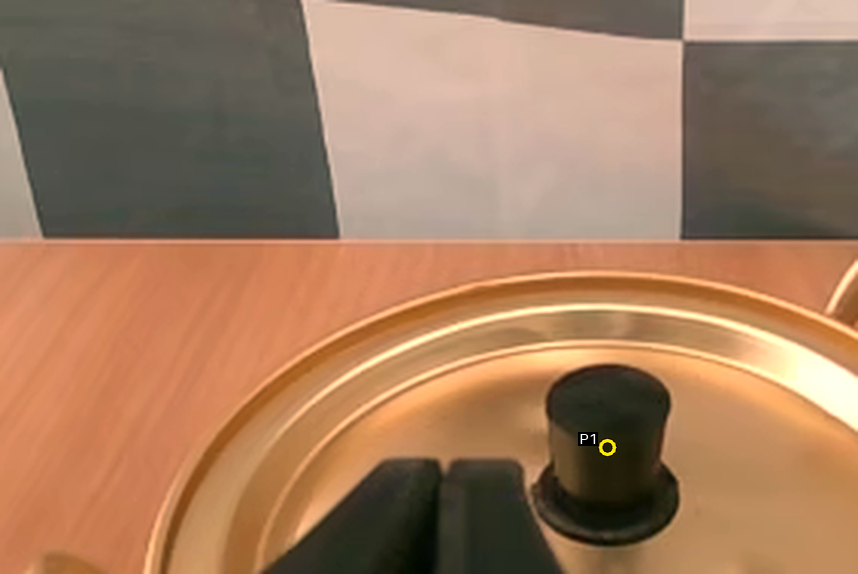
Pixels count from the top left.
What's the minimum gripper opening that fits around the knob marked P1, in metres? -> To grasp the knob marked P1, the gripper must open about 0.021 metres.
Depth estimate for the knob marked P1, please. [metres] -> Relative to the camera, the knob marked P1 sits at a depth of 0.220 metres.
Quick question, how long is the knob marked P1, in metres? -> The physical length of the knob marked P1 comes to roughly 0.034 metres.
